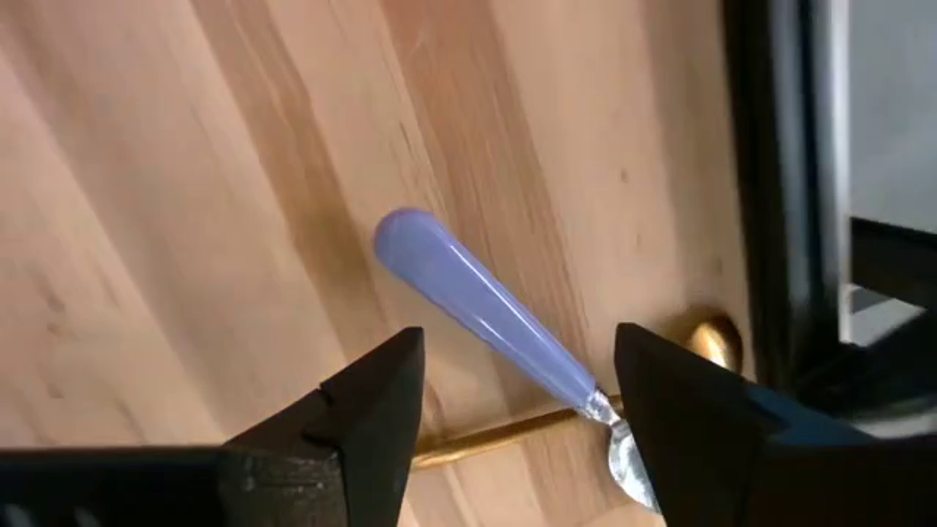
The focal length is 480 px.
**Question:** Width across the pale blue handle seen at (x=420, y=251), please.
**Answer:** 1.6 cm

